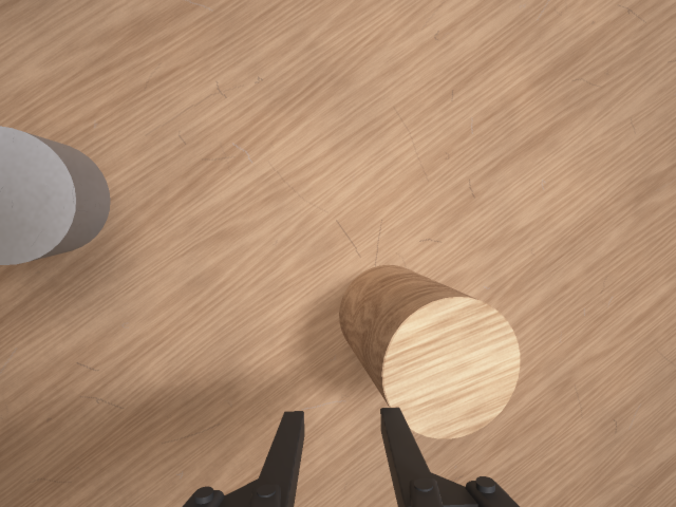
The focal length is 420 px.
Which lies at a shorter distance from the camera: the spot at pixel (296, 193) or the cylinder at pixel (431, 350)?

cylinder at pixel (431, 350)

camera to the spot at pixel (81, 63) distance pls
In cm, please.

20

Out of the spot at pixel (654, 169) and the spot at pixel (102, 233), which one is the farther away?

spot at pixel (654, 169)

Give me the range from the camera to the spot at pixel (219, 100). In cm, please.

21

